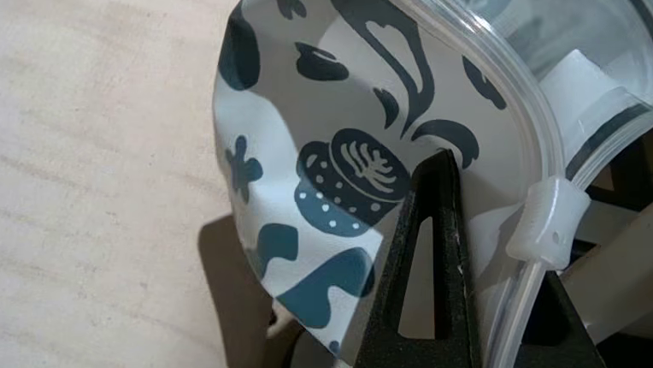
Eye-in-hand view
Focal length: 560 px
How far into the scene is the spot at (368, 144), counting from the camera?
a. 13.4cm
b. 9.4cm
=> a. 13.4cm
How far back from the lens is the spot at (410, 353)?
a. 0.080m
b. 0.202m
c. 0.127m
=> a. 0.080m
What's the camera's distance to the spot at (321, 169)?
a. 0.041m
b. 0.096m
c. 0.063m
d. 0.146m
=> d. 0.146m
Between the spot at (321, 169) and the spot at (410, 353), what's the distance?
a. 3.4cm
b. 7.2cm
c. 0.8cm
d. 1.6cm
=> b. 7.2cm
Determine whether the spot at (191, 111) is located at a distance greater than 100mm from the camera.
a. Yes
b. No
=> a. Yes
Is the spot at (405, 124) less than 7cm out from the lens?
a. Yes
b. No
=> b. No
